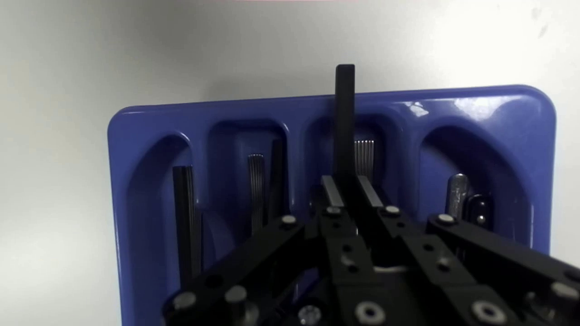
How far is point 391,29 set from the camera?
0.776 ft

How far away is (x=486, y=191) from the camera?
0.216 meters

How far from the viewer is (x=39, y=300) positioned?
32.9 centimetres

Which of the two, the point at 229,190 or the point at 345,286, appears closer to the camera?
the point at 345,286

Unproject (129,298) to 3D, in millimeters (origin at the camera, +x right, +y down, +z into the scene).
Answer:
(-121, 101, 251)

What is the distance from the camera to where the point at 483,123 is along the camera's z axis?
0.594ft

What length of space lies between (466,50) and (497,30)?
2.2 centimetres

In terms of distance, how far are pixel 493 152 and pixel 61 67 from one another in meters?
0.348

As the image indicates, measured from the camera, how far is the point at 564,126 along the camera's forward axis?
219mm

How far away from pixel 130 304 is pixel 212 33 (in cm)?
21.9

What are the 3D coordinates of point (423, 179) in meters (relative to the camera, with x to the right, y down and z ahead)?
(0.092, 0.010, 0.229)

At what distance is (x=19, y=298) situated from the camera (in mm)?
335

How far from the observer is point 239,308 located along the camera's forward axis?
8.7cm

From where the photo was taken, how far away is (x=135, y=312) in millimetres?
254

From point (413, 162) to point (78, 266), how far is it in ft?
1.031

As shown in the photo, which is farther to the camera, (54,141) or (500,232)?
(54,141)

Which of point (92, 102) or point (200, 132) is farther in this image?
point (92, 102)

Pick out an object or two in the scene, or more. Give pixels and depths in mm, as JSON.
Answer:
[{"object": "black handle", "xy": [345, 117], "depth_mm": 172}, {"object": "blue tray", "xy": [154, 116], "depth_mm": 229}]
